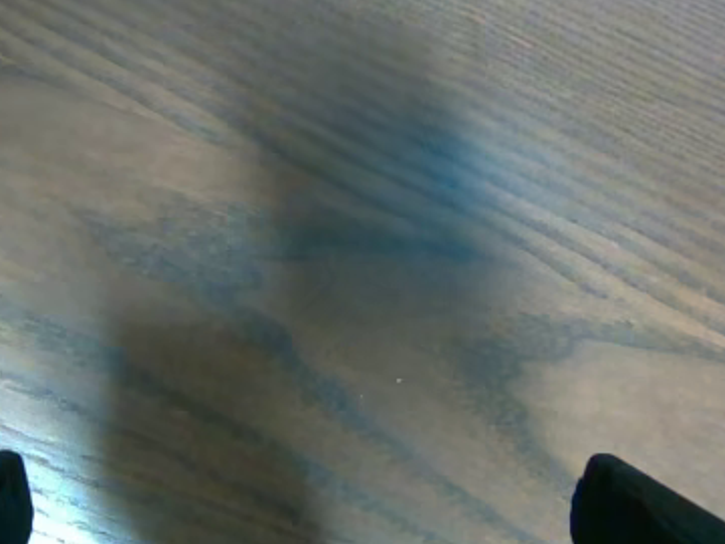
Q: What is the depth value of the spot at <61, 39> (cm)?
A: 19.0 centimetres
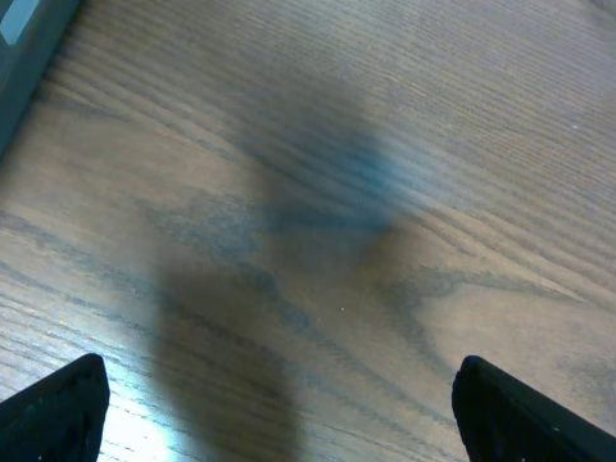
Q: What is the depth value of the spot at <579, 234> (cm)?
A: 23.6 centimetres
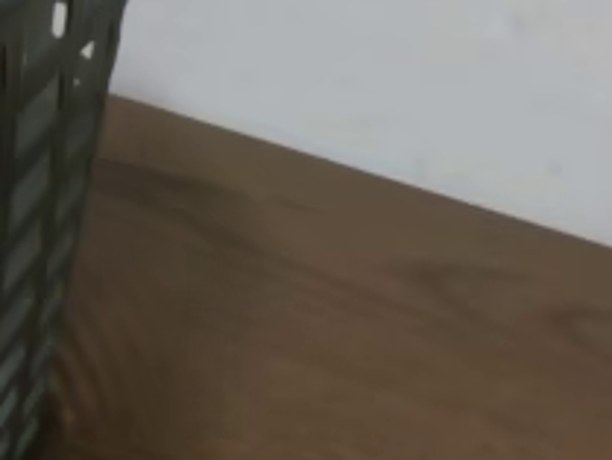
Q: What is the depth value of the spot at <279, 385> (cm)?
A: 47.5 centimetres
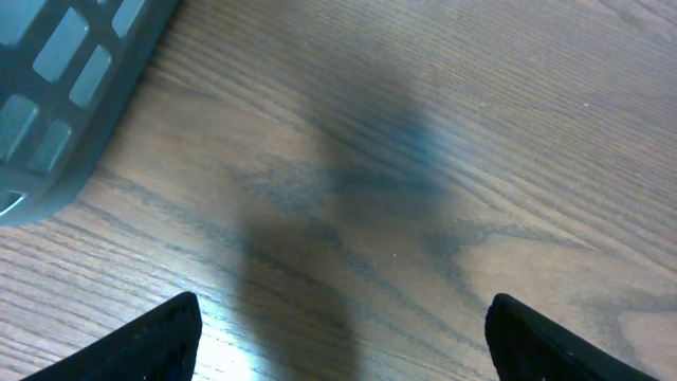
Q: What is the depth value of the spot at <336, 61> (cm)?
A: 21.4 centimetres
